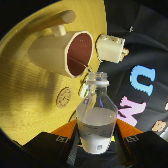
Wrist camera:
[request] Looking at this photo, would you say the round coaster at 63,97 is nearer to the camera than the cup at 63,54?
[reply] no
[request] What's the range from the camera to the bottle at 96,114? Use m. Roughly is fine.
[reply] 0.09
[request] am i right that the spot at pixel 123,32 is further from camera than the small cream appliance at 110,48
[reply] yes
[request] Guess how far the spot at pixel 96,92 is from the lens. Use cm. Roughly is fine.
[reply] 10
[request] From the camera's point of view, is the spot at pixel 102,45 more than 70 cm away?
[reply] no
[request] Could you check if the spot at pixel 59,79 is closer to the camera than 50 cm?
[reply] yes
